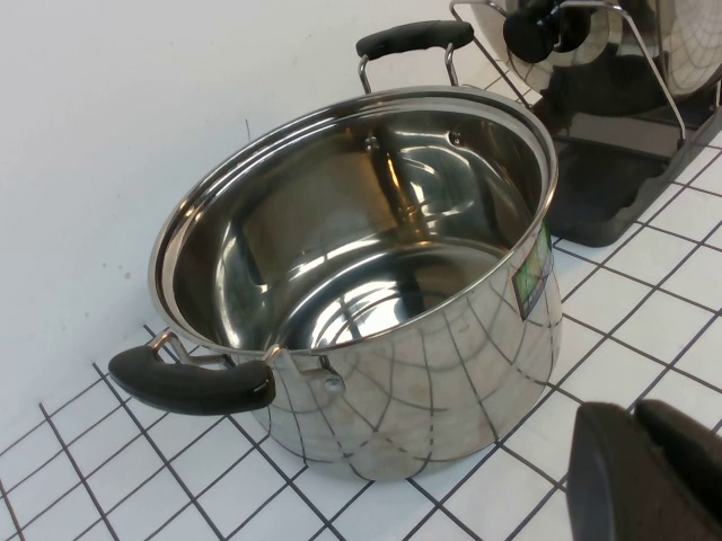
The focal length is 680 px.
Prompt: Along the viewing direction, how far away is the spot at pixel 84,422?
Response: 519 mm.

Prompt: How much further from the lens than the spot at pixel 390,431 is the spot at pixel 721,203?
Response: 126 mm.

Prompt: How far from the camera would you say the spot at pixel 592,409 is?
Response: 107 mm.

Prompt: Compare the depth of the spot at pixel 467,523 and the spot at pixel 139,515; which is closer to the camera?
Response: The spot at pixel 467,523.

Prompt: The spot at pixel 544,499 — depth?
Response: 358 mm.

